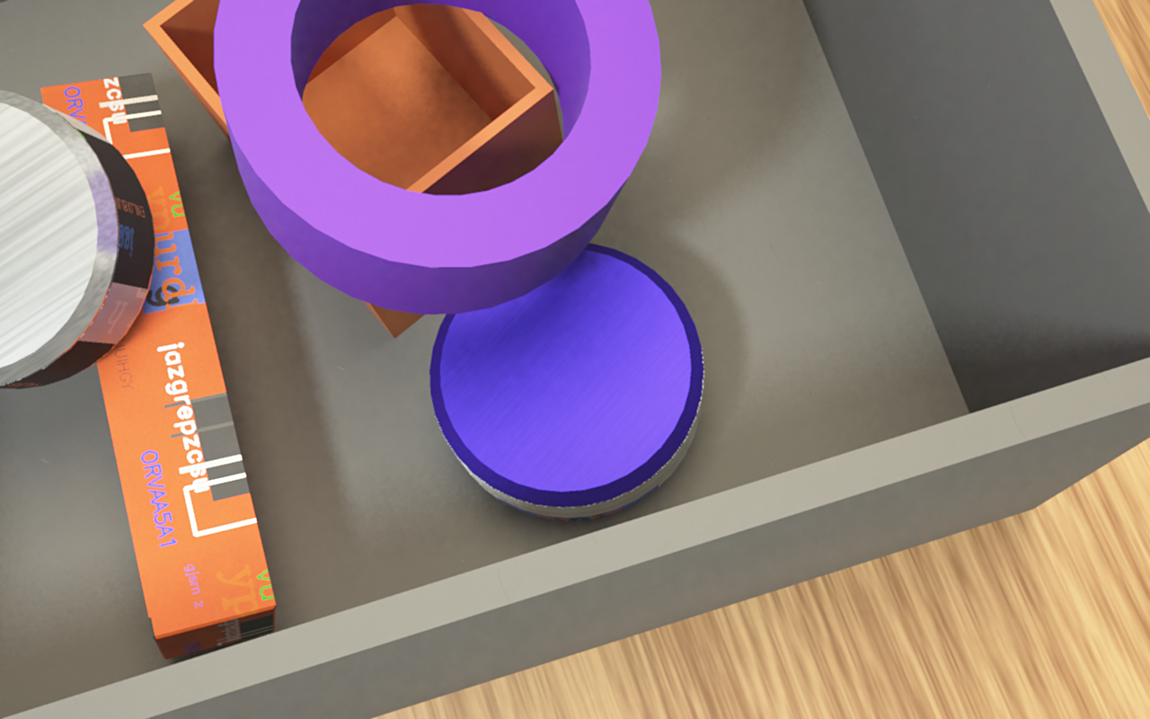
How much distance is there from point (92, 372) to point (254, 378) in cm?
5.7

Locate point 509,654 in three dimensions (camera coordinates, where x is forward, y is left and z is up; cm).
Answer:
(34.9, 1.7, -7.9)

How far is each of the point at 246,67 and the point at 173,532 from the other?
0.460ft

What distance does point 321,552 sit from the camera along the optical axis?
16.75 inches

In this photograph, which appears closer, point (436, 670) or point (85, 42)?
point (436, 670)

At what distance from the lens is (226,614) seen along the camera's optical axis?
37.7cm

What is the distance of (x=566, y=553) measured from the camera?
25.3cm

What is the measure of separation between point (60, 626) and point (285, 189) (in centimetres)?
19.2

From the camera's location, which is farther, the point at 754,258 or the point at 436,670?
the point at 754,258

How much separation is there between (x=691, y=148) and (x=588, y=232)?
0.393 feet

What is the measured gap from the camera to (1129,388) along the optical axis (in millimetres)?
254

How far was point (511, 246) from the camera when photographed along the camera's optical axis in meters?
0.324

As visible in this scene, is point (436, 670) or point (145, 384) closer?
point (436, 670)

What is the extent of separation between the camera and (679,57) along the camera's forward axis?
0.465 metres

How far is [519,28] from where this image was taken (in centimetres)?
38.3

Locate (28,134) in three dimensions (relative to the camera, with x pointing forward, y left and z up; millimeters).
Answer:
(364, 152, 63)

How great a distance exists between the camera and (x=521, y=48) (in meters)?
0.471

